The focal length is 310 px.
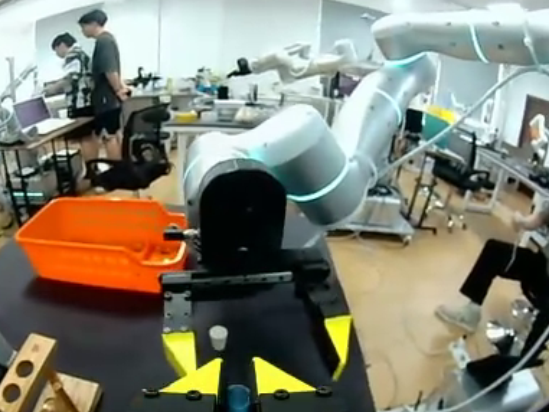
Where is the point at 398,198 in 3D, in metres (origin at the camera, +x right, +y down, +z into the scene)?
(0.930, -0.079, 2.169)

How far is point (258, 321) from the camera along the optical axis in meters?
0.402

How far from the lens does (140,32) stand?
13.800 feet

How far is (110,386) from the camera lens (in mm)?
268

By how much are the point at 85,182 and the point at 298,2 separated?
13.657 feet

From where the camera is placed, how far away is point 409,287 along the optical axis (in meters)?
1.754

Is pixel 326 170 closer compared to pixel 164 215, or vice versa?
pixel 326 170

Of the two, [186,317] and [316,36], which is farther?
[316,36]

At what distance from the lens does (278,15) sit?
4263 mm

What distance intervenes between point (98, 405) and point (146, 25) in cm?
545.5

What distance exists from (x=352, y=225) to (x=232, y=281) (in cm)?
201.0

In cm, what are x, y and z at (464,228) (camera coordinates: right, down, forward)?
(195.0, 15.7, 268.8)

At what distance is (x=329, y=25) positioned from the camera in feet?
14.475

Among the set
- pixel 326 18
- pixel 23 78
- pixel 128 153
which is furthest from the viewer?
pixel 326 18

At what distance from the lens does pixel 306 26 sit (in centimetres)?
438.6

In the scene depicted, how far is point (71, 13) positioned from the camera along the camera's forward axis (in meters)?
3.835

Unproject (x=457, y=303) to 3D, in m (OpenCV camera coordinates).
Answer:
(1.202, 0.571, 1.650)

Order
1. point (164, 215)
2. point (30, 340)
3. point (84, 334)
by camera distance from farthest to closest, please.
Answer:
point (164, 215)
point (84, 334)
point (30, 340)

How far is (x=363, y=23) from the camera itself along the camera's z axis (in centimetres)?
439.8

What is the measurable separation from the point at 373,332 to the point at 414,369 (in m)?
0.295

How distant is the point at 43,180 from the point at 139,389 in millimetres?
2516

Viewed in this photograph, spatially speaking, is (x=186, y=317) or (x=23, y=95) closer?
(x=186, y=317)

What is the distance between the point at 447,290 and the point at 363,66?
151.0cm
